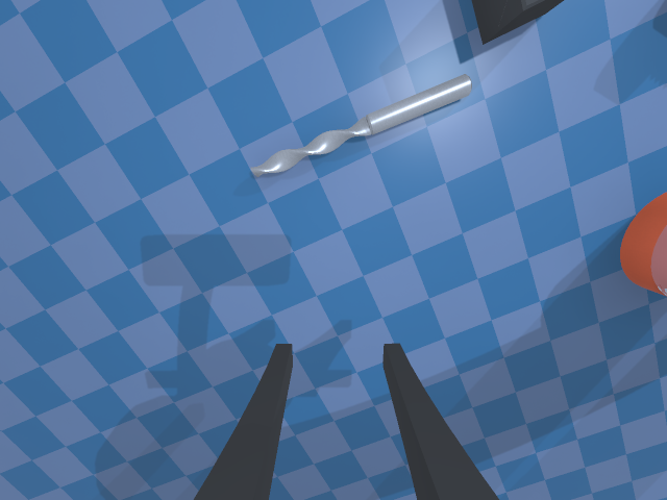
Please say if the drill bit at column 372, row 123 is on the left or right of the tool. The drill bit at column 372, row 123? right.
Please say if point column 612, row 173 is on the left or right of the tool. Point column 612, row 173? right.
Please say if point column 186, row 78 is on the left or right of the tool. Point column 186, row 78? left.
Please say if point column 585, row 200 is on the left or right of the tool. Point column 585, row 200? right.
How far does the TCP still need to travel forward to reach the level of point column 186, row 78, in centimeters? Estimated 4.3 centimeters.
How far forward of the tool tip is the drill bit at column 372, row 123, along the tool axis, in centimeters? Still 3.4 centimeters.
